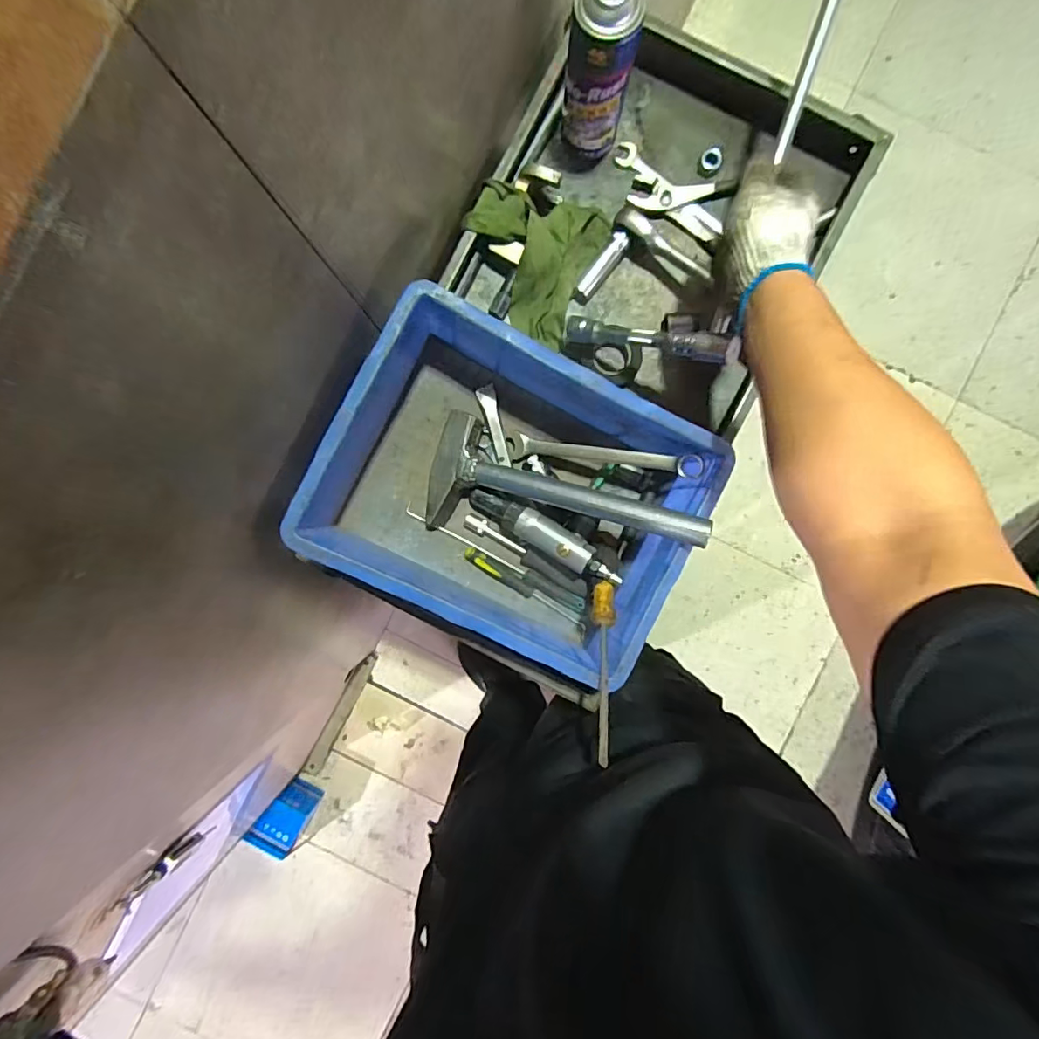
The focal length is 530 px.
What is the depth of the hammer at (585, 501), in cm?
53.2
